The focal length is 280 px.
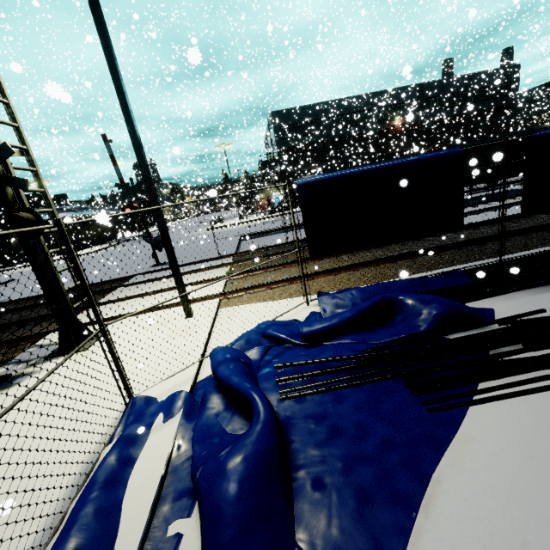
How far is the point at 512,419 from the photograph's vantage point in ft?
10.4

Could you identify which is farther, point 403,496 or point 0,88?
point 0,88

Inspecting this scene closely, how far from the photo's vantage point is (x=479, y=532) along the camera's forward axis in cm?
230

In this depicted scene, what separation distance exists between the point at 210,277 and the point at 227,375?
7.82m

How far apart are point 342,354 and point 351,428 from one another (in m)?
1.40

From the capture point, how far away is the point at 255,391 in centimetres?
365

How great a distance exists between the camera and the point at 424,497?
2.62 m

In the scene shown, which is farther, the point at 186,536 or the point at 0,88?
the point at 0,88

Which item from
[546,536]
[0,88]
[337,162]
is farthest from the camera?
[337,162]

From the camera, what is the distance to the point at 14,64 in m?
3.24

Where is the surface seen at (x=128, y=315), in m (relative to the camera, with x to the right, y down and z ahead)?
(-2.40, 0.67, 4.51)

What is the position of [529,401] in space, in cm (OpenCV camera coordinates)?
(312, 155, 336)

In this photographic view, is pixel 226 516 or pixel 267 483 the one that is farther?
pixel 267 483

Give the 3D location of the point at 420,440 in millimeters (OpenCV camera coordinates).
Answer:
(1655, 1880, 3125)

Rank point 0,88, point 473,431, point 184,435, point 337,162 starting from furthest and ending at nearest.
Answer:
point 337,162 → point 0,88 → point 184,435 → point 473,431

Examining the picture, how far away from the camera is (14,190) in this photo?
5.90 meters

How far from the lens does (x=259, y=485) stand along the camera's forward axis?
104 inches

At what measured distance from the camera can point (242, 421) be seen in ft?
12.5

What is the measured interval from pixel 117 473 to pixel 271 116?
160ft

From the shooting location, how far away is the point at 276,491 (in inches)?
106

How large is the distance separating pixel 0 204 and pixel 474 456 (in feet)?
188

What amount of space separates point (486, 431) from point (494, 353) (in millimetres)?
1419

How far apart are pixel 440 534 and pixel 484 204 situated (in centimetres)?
1787
